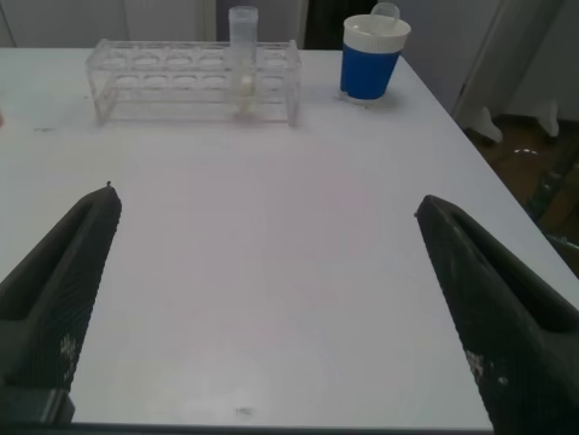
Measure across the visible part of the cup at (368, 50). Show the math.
Real size: about 6.8 cm
Opposite edges: (344, 41), (395, 62)
Apparent size = sqrt((395 - 344)^2 + (62 - 41)^2) = 55 px
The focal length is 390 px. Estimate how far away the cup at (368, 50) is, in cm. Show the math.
Distance from the camera = focal length * real size / apparent size = 390 * 6.8 / 55 = 48.2 cm
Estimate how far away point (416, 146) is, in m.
0.437
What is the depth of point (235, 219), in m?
0.352
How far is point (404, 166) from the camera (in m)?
0.410
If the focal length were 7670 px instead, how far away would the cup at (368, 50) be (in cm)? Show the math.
Distance from the camera = focal length * real size / apparent size = 7670 * 6.8 / 55 = 948.3 cm
